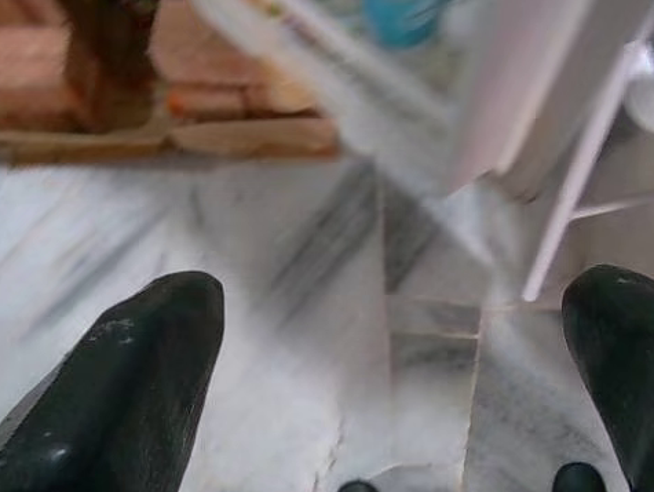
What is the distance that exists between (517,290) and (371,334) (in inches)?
8.27

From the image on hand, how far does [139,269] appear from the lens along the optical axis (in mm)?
834

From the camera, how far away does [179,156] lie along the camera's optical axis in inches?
35.11

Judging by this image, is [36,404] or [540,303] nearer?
[36,404]

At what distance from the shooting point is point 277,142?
0.847 m

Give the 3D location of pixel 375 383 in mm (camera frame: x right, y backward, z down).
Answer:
(64, -730, 182)

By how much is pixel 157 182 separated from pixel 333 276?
316 mm

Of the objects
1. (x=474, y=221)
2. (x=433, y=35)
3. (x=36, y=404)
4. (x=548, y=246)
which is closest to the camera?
(x=36, y=404)

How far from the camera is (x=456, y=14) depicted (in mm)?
413

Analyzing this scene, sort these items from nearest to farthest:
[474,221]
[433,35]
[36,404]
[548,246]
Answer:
[36,404]
[433,35]
[548,246]
[474,221]

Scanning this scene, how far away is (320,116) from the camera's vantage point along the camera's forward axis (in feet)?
2.671

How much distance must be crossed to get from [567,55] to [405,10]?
0.409 ft

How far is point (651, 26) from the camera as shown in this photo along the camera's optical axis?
1.330ft

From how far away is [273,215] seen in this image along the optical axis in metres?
0.844

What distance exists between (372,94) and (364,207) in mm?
348

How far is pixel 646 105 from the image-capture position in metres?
0.428

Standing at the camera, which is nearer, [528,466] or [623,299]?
[623,299]

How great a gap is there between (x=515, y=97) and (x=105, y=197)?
2.198 feet

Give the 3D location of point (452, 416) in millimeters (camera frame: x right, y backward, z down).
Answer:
(161, -702, 220)

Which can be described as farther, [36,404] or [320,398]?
[320,398]

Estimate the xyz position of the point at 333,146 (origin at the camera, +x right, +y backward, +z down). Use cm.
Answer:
(1.1, -84.9, -14.8)

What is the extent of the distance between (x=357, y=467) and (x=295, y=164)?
449 mm

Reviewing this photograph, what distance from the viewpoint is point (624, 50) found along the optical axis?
1.324 ft
